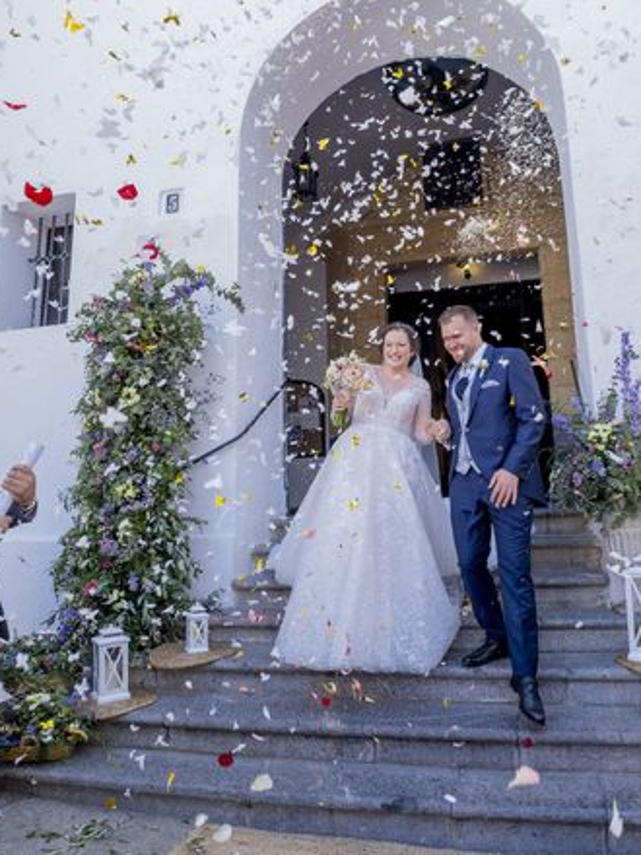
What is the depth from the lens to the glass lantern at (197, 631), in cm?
369.9
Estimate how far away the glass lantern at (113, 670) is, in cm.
339.1
